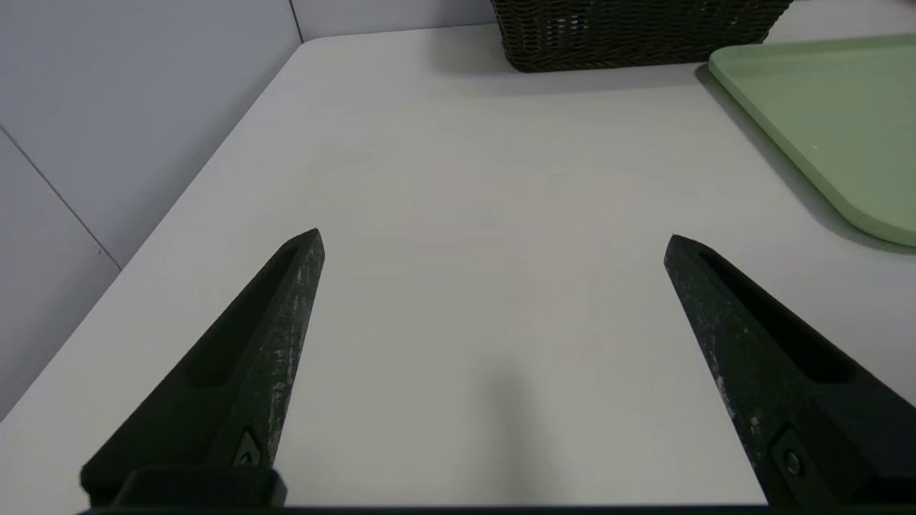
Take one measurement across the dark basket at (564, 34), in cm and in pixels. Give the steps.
Physical size ≈ 23.7 cm
Edge pixels: (502, 35), (766, 35)
Apparent size = 766 − 502 = 264 px
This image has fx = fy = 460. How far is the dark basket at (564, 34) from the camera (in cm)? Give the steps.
Distance from the camera = focal length × physical size ÷ apparent size = 460 × 23.7 ÷ 264 = 41.3 cm
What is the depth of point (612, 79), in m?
0.42
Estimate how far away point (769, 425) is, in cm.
8.1
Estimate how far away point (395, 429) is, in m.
0.19
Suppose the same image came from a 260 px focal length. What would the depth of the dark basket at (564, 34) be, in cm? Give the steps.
Distance from the camera = focal length × physical size ÷ apparent size = 260 × 23.7 ÷ 264 = 23.3 cm
